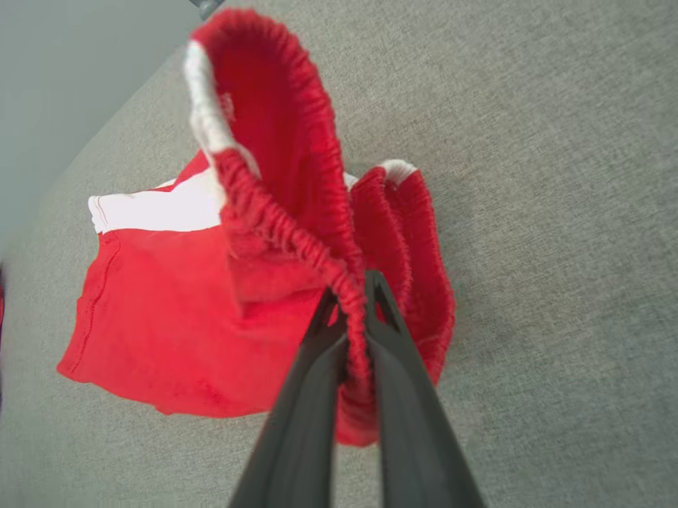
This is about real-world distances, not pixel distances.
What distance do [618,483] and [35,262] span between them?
50.4 cm

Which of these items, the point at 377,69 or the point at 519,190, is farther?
the point at 377,69

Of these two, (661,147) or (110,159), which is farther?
(110,159)

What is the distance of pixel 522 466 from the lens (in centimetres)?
12.8

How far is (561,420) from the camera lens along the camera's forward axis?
0.123 m

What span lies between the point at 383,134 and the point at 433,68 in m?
0.037

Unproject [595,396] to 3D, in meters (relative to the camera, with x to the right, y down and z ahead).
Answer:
(0.090, 0.050, 0.118)

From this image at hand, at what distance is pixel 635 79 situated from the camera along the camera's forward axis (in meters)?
0.122

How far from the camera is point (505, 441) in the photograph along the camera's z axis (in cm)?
13.2

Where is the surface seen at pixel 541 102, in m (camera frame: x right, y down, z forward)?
(0.082, -0.061, 0.138)

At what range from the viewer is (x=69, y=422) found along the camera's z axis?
0.955ft

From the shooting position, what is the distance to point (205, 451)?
20.8 centimetres

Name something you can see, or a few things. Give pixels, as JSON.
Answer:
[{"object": "elastic waistband", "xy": [288, 233]}]

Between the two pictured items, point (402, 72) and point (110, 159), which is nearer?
point (402, 72)

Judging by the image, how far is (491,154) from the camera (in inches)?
5.71

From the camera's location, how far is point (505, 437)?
0.434 feet

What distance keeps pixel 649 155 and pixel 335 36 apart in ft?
0.527

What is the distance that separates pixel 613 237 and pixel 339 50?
0.527ft
